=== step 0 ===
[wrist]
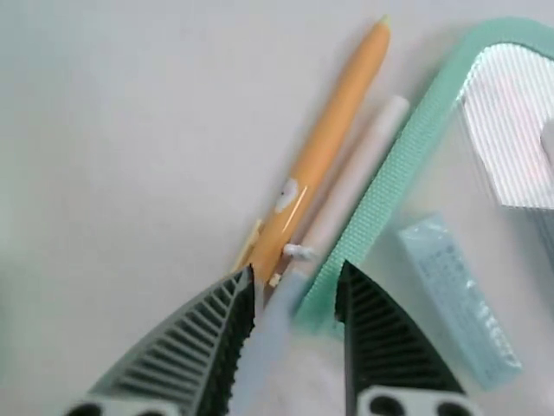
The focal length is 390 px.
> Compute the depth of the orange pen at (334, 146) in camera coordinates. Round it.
Around 15 centimetres.
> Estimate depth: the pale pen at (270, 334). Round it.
Around 14 centimetres.
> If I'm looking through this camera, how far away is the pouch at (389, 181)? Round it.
Around 15 centimetres.
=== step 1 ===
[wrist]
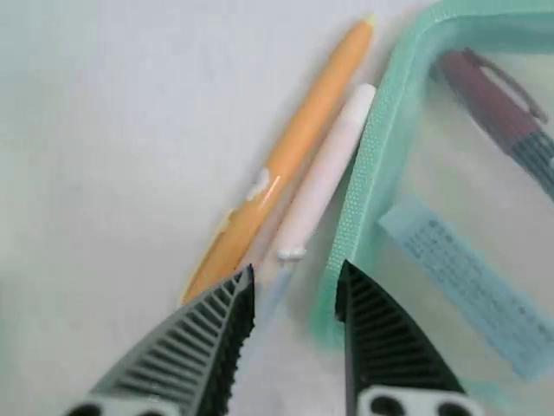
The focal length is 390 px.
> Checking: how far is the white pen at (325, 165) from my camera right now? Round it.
Around 15 centimetres.
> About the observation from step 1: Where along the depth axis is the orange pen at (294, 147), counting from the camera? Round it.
Around 15 centimetres.
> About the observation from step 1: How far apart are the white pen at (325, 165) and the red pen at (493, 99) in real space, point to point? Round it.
Around 6 centimetres.
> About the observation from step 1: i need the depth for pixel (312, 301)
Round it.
Around 15 centimetres.
